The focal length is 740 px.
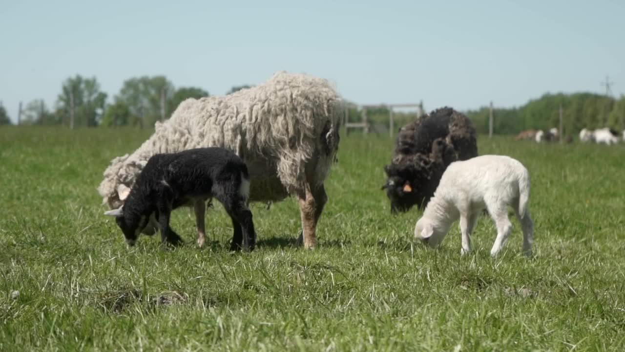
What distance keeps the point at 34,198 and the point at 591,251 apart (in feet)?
25.5

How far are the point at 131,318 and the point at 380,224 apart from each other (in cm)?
514

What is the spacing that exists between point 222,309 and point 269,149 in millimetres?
3105

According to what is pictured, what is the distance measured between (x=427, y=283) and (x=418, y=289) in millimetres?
184

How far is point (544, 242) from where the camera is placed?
742 centimetres

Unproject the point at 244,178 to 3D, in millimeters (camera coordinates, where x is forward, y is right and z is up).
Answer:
(6148, -563, -18)

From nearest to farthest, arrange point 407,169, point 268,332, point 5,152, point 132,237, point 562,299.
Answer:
point 268,332 → point 562,299 → point 132,237 → point 407,169 → point 5,152

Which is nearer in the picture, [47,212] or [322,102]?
[322,102]

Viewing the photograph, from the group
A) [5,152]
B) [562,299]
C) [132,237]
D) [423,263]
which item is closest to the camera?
[562,299]

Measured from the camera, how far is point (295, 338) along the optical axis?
305 cm

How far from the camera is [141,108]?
137 ft

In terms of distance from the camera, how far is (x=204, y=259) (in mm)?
5547

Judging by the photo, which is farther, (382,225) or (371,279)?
(382,225)

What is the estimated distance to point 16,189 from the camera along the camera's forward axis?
11781 millimetres

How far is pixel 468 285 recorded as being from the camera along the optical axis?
4676 millimetres

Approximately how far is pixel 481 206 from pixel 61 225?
14.1 ft

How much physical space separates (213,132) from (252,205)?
7.76ft

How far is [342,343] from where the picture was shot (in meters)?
3.04

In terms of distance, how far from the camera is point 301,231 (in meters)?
7.41

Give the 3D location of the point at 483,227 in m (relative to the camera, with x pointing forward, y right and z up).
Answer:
(8.38, 1.93, -0.58)

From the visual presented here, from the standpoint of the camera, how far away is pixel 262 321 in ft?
11.1

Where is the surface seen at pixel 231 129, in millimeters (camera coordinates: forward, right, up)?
(6781, -737, 425)
